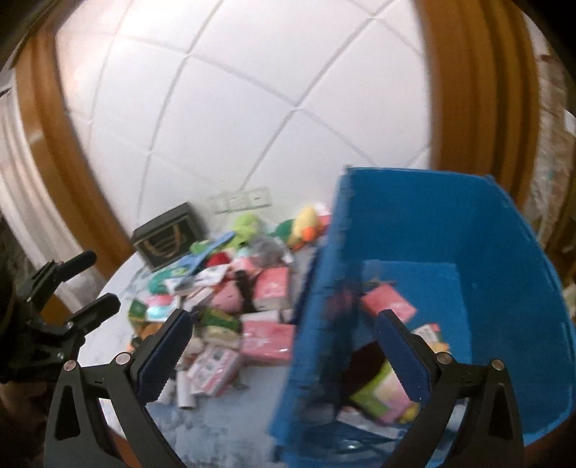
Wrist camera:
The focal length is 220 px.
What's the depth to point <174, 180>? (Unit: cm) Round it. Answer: Point <174, 180> sits about 82 centimetres away.
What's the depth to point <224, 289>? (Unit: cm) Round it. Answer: Point <224, 289> sits about 60 centimetres away.
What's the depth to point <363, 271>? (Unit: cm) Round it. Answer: Point <363, 271> sits about 64 centimetres away.
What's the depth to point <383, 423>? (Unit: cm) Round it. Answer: Point <383, 423> sits about 30 centimetres away.
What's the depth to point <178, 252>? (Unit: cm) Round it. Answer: Point <178, 252> sits about 86 centimetres away.
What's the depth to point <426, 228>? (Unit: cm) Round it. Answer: Point <426, 228> sits about 53 centimetres away.
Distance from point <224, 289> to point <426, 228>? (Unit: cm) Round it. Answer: Roughly 59 centimetres.
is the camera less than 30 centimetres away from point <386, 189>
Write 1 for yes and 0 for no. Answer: 0
